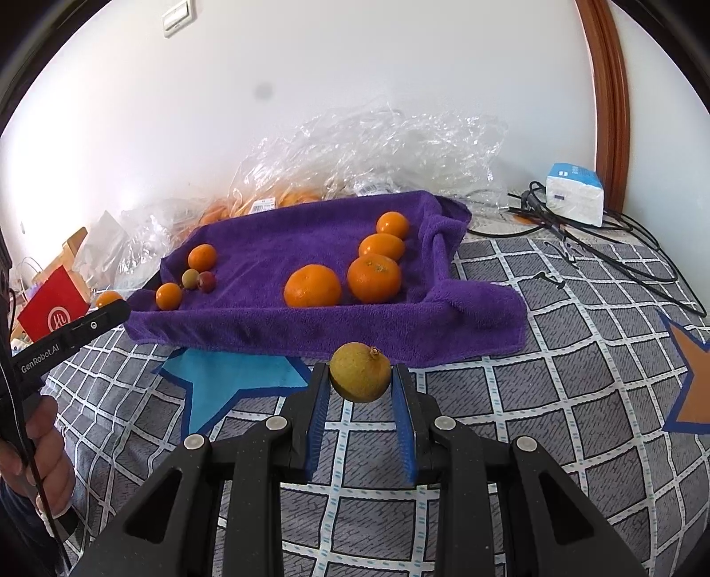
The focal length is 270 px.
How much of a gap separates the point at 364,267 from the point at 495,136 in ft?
1.020

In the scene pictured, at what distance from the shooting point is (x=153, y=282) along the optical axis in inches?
10.51

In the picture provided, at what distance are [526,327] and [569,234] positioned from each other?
0.580 ft

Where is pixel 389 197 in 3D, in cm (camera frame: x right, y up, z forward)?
(3.5, 12.3, 30.6)

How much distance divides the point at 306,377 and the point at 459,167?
34.9 cm

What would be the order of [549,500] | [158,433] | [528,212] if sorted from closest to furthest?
[549,500], [158,433], [528,212]

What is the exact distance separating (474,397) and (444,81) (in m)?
0.458

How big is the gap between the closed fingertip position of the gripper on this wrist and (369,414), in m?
0.031

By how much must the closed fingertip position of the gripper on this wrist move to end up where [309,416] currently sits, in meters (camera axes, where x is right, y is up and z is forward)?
(-0.017, 0.000, -0.049)

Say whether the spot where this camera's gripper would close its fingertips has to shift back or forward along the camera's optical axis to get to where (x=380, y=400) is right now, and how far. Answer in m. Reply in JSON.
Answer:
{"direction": "forward", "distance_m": 0.021}

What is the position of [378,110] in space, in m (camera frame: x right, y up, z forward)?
(0.029, 0.312, 0.366)

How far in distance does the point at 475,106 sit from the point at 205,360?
51.3 cm

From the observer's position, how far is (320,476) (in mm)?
119

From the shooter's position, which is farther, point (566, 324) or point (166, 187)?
point (166, 187)

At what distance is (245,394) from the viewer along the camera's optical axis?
0.167m

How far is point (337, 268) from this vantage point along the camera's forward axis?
0.253 metres

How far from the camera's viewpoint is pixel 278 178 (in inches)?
16.05

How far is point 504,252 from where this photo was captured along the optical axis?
0.233 meters

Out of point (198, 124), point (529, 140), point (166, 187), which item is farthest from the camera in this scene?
point (166, 187)

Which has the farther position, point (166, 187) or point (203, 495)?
point (166, 187)

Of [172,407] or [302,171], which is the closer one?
[172,407]

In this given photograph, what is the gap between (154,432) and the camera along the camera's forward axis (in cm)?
14.3

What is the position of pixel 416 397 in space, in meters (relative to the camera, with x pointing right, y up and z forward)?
(0.020, -0.034, 0.091)

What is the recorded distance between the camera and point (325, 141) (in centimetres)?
38.3

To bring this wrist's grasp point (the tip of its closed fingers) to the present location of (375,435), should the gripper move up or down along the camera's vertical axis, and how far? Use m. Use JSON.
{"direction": "down", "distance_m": 0.035}

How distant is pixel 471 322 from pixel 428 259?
7.6 centimetres

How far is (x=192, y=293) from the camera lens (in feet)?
0.888
